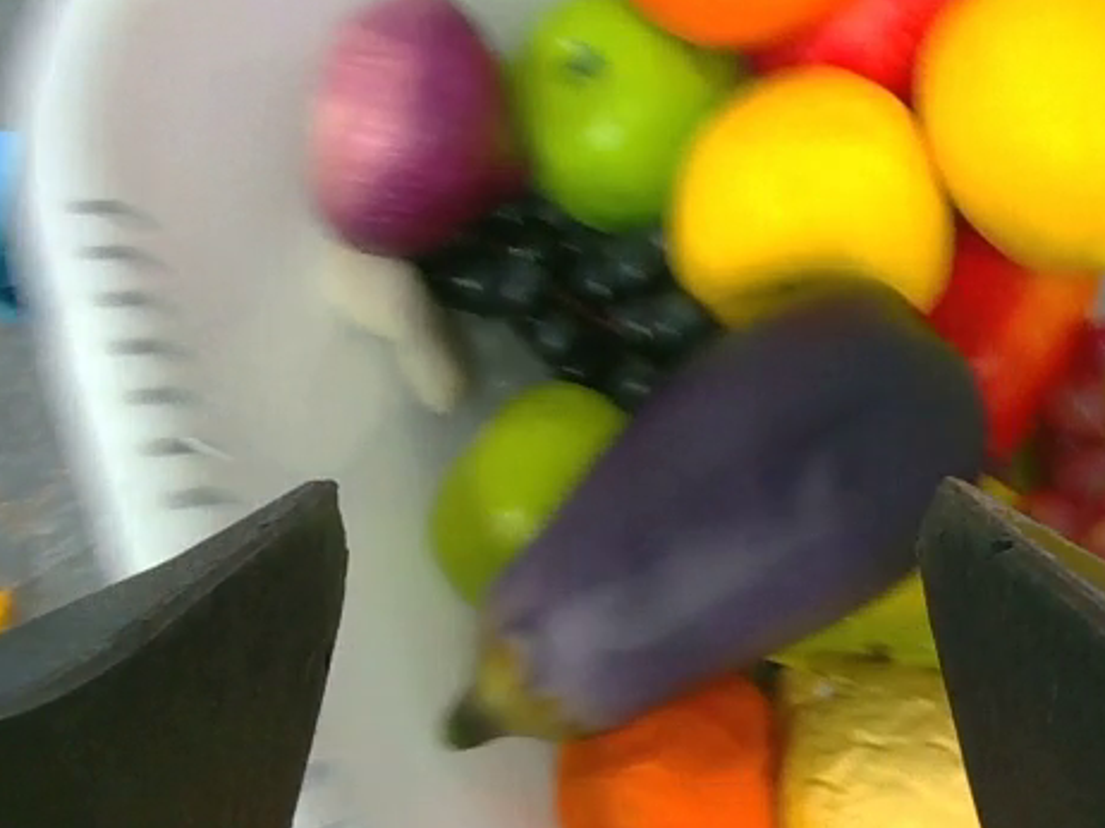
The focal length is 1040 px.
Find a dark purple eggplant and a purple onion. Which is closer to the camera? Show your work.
Dark purple eggplant: at (728, 534), depth ≈ 21.7 cm
Purple onion: at (412, 128), depth ≈ 25.9 cm
Compare the depths: 21.7 < 25.9
Closer: dark purple eggplant
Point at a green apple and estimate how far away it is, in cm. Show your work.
Position in the image: (510, 477)
Edges: (439, 563), (586, 389)
Span in pixels = sqrt((586 - 439)^2 + (563 - 389)^2) = 228 px
True span ≈ 6.2 cm
Distance from the camera = focal length * true span / span in pixels = 1040 * 6.2 / 228 = 28.3 cm
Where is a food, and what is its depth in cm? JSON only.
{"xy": [1053, 87], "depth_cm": 24.5}
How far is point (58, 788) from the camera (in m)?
0.076
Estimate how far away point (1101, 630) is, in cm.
9.1
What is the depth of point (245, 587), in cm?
11.0
